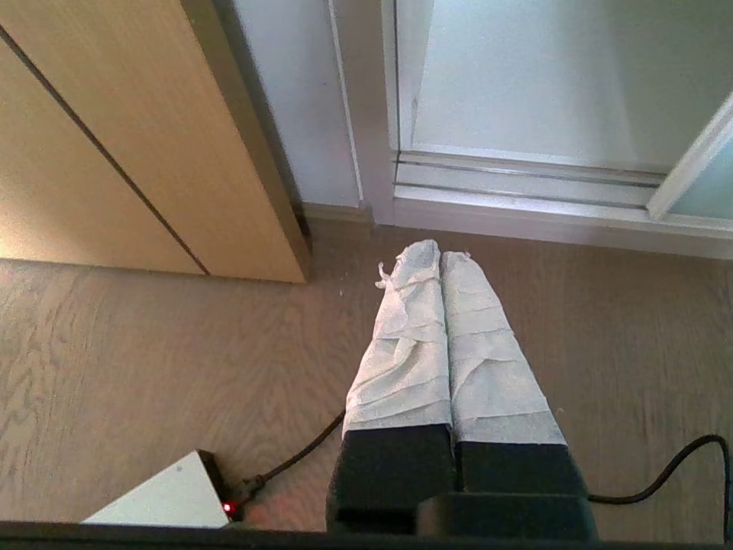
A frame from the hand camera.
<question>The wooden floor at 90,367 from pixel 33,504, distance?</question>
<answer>184 millimetres</answer>
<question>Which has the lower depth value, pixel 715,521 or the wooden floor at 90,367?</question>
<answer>Pixel 715,521</answer>
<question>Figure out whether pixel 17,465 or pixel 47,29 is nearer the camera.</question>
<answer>Pixel 47,29</answer>
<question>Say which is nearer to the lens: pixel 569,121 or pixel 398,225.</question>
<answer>Pixel 569,121</answer>
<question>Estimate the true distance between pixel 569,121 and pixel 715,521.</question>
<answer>548 millimetres</answer>
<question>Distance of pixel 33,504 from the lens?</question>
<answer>644 millimetres</answer>
